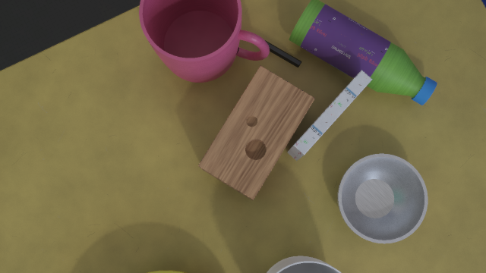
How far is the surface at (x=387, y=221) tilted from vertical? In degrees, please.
51 degrees
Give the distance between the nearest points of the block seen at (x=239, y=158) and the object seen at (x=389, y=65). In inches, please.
2 inches
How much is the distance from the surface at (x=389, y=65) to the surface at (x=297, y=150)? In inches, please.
5 inches
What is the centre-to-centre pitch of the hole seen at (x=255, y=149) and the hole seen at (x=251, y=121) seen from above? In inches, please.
1 inch
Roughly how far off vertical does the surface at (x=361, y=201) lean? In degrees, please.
90 degrees
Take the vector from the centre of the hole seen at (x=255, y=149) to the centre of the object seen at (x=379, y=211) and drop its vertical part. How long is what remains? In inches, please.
6 inches
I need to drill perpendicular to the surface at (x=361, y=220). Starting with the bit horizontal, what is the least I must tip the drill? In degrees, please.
49 degrees
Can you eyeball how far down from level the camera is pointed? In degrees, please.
83 degrees
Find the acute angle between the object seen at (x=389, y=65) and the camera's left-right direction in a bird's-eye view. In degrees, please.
31 degrees
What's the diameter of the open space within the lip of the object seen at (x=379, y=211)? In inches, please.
3 inches
